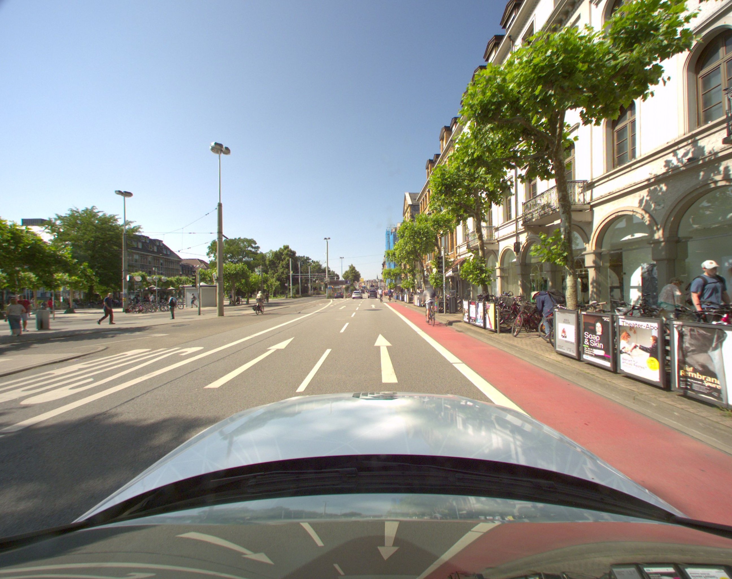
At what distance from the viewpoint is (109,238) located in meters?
42.7

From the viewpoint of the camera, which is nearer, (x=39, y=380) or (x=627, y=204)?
(x=39, y=380)

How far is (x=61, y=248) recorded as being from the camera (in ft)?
41.3

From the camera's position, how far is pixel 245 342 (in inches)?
341

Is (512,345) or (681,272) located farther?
(681,272)

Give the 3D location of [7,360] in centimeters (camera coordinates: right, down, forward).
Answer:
(-918, 181, 692)

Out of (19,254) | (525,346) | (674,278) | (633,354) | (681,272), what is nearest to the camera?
(633,354)

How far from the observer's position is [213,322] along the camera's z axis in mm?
15732

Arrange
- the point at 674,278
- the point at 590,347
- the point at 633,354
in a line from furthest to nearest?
the point at 674,278 → the point at 590,347 → the point at 633,354

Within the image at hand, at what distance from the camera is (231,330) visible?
1202 centimetres

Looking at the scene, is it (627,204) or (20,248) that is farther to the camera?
(20,248)

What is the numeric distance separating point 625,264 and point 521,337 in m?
6.58

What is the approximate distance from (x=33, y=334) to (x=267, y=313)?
1177cm

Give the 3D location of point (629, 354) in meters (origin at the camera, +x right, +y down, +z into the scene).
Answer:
(4.01, 1.02, 4.25)

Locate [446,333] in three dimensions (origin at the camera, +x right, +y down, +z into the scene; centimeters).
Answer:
(266, 160, 968)

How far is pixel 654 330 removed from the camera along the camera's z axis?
3887mm

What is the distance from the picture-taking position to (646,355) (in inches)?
157

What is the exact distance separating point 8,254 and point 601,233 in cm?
2365

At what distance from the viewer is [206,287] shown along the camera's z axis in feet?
115

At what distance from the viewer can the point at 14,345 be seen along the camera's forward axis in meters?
9.88

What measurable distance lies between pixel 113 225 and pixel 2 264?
1721 inches

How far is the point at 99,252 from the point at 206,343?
4814 cm

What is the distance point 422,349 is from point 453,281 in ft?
75.6
